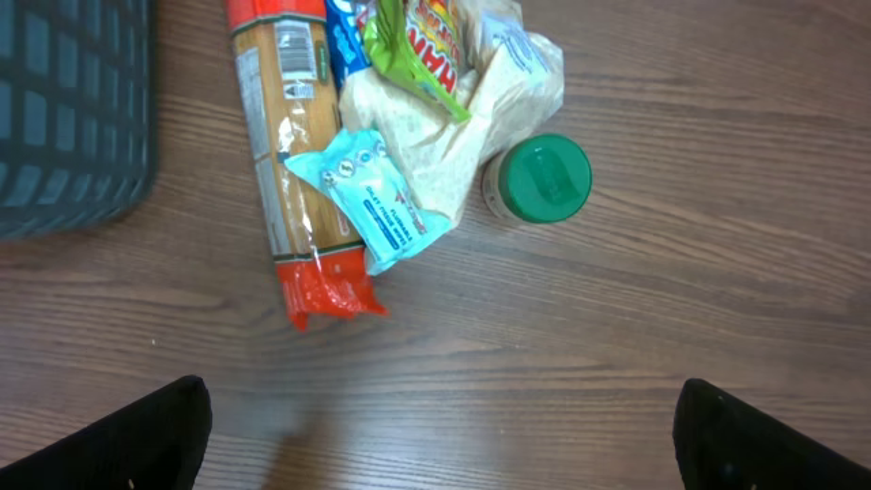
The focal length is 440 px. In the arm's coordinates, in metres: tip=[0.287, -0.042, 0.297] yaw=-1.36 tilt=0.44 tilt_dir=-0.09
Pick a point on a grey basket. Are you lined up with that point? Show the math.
Grey basket: pixel (76, 42)
Spot straight below the gripper: (388, 270)
Error right in the picture ≈ -0.174 m
Error up in the picture ≈ 0.136 m
Picture right, in the arm's axes = (cos(yaw), sin(yaw)) = (cos(-1.36), sin(-1.36)) = (0.209, -0.978)
Picture up, in the arm's axes = (-sin(yaw), cos(yaw)) = (0.978, 0.209)
Move = error right × picture right + error up × picture up = -0.174 × (0.209, -0.978) + 0.136 × (0.978, 0.209) = (0.097, 0.199) m
Goal = tip + move = (0.287, -0.042) + (0.097, 0.199) = (0.384, 0.157) m
Length of the move = √(0.097² + 0.199²) = 0.221 m
Lined up (within 0.02 m)? 0.221 ≥ 0.02, so no
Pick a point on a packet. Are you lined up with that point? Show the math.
Packet: pixel (413, 34)
Spot straight below the gripper: (388, 270)
Error right in the picture ≈ 0.012 m
Error up in the picture ≈ 0.171 m
Picture right, in the arm's axes = (cos(yaw), sin(yaw)) = (cos(-1.36), sin(-1.36)) = (0.209, -0.978)
Picture up, in the arm's axes = (-sin(yaw), cos(yaw)) = (0.978, 0.209)
Move = error right × picture right + error up × picture up = 0.012 × (0.209, -0.978) + 0.171 × (0.978, 0.209) = (0.170, 0.024) m
Goal = tip + move = (0.287, -0.042) + (0.170, 0.024) = (0.457, -0.018) m
Length of the move = √(0.170² + 0.024²) = 0.172 m
Lined up (within 0.02 m)? 0.172 ≥ 0.02, so no
